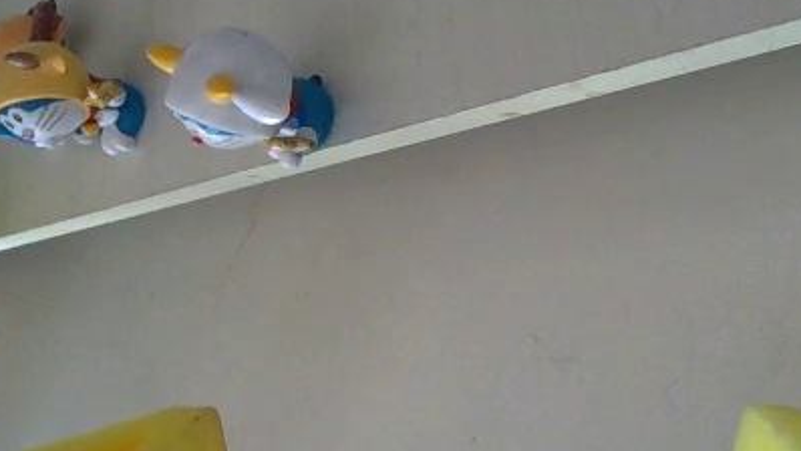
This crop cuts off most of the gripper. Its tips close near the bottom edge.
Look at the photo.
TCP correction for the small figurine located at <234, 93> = Left by 2 inches / up by 0 inches.
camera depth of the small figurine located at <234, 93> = 7 inches.
